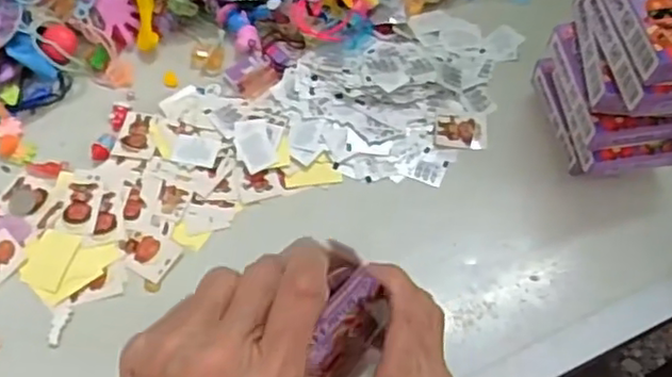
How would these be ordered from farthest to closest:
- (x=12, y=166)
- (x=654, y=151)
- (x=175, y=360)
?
(x=12, y=166) > (x=654, y=151) > (x=175, y=360)

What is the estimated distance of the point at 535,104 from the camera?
0.51 metres

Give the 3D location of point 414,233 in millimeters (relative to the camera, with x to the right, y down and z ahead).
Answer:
(56, 32, 472)

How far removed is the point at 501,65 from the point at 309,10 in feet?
0.52

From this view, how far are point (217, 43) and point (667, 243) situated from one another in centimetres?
37.3

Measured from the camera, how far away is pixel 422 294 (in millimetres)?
374

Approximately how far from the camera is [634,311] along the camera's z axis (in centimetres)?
44.6

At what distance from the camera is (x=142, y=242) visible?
0.47 meters

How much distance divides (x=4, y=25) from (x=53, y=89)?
2.21 inches

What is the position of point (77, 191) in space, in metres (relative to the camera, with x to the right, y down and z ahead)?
(-0.183, 0.002, 0.484)

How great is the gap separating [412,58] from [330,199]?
0.439ft

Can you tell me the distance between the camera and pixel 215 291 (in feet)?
0.91

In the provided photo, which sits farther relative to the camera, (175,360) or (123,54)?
(123,54)

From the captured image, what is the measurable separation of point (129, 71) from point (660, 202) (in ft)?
1.35

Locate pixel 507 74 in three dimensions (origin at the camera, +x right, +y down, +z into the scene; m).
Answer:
(0.136, -0.090, 0.529)

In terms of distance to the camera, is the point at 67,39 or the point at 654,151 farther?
the point at 67,39

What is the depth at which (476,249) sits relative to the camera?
1.529ft

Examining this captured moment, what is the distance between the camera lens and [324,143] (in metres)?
0.50

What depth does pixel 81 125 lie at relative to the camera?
0.52 meters

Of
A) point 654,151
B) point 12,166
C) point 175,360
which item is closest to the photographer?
point 175,360

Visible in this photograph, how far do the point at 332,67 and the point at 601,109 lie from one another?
0.20m

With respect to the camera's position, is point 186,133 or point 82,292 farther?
point 186,133

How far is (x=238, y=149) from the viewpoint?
0.50 m
